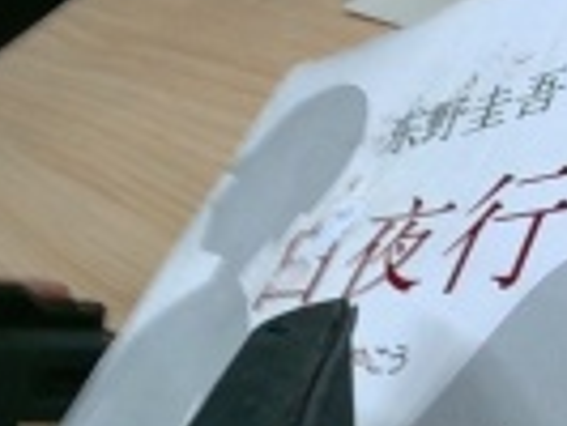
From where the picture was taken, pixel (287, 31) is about 15 in away.
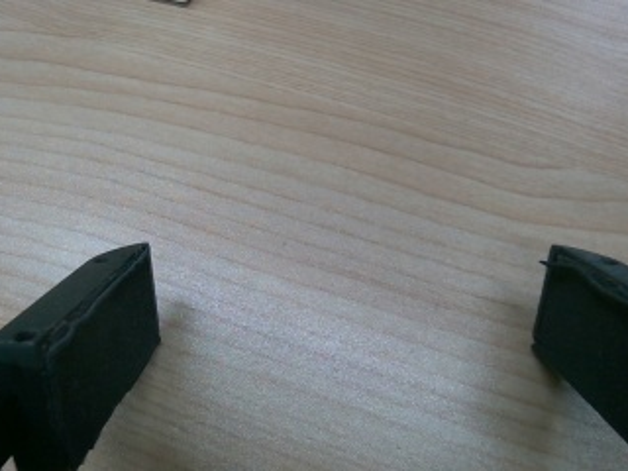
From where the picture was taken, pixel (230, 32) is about 6 in away.
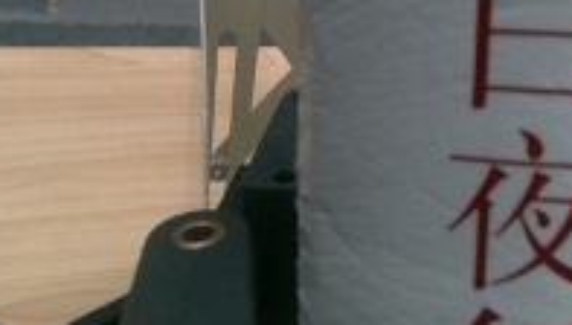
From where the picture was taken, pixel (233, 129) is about 10 in away.
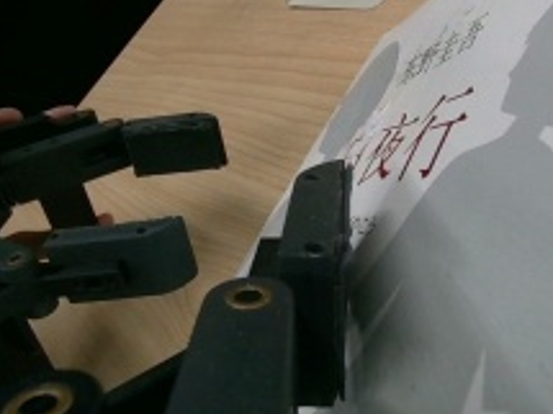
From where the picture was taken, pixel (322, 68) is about 12 in away.
